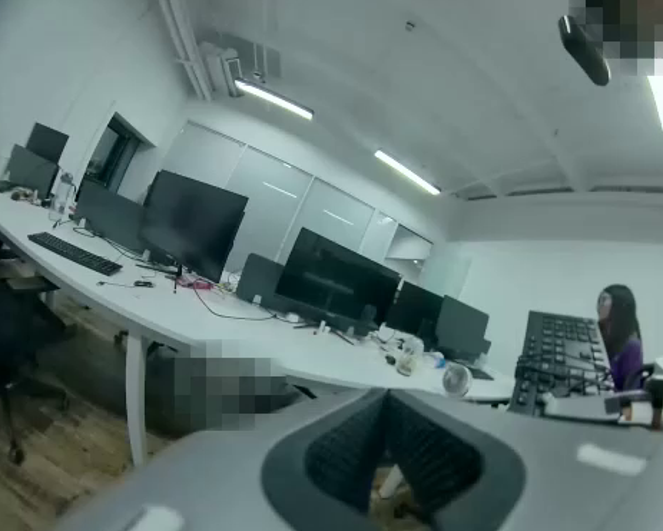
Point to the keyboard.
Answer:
(557, 361)

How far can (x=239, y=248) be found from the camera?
3.48 metres

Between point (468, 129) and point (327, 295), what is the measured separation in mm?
3181

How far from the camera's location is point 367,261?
3.893ft

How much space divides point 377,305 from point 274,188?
3.04 m

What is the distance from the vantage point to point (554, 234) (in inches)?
80.23

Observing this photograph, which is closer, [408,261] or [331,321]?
[331,321]

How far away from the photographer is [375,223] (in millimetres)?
3936

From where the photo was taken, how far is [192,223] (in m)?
0.94

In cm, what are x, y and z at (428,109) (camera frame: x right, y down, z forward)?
(127.7, -229.5, 253.7)

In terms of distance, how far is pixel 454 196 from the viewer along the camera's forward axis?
13.964ft

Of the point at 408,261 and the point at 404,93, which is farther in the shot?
the point at 408,261

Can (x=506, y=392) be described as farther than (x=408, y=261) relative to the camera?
No

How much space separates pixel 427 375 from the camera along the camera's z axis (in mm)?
975

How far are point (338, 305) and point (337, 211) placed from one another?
2.86 m

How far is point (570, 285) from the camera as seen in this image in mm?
1615

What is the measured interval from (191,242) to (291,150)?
10.644ft

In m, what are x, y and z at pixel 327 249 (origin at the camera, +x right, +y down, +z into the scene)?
(-0.024, -0.083, 1.138)
